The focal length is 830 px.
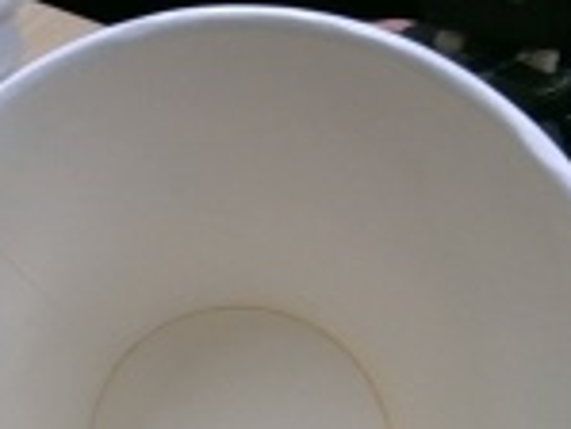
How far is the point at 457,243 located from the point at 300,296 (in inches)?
1.05

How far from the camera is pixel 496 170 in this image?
3.37 inches

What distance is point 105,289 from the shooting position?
0.337 ft

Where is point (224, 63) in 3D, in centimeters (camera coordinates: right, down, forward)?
(-0.7, -1.5, 8.7)

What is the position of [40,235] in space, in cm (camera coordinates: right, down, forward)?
(-2.8, 0.2, 9.1)

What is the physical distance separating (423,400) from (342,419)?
16 millimetres

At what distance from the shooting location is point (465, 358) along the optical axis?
0.321 feet

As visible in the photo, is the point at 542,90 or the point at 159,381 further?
the point at 542,90

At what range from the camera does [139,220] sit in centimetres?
9.8

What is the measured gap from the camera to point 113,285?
104 mm

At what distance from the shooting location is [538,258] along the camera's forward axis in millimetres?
86

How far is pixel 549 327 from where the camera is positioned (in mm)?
87

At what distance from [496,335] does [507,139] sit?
0.022 metres

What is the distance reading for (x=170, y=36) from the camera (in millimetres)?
84

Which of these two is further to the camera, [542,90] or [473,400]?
[542,90]

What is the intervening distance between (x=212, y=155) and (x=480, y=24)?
184 millimetres

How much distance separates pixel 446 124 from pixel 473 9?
18.4 centimetres

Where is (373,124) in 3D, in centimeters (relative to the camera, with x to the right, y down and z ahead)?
(0.9, -0.9, 9.0)

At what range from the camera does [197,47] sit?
8.5cm

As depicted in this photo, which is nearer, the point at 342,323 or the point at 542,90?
the point at 342,323
